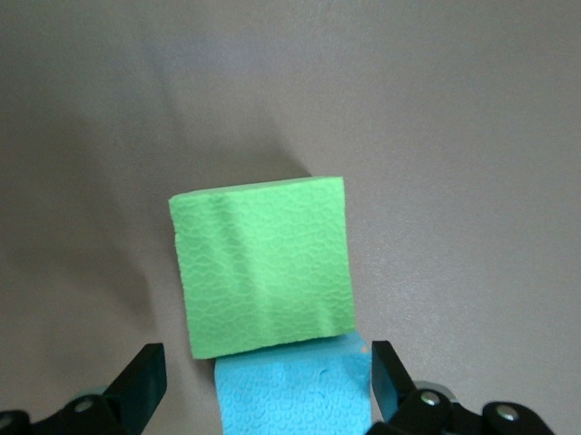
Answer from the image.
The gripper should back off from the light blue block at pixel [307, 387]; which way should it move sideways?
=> left
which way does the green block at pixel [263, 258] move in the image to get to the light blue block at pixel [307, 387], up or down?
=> down
